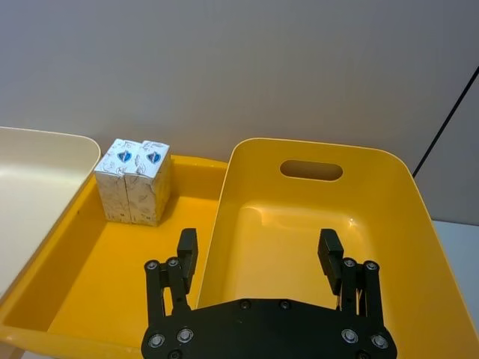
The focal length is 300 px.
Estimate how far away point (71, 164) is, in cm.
44.9
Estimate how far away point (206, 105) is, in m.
0.353
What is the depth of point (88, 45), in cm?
32.1
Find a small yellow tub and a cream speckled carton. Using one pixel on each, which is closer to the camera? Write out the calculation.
Small yellow tub: pixel (288, 190), depth ~ 41.0 cm
Cream speckled carton: pixel (148, 182), depth ~ 33.6 cm
Comparison: 33.6 < 41.0
Closer to the camera: cream speckled carton
